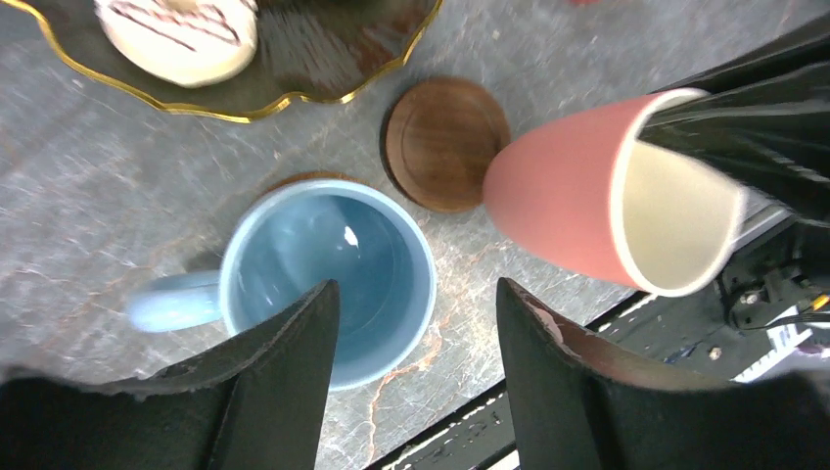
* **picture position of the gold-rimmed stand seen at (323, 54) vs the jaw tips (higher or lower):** higher
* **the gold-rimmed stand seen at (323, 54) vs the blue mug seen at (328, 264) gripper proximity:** blue mug
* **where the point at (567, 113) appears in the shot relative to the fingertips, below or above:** above
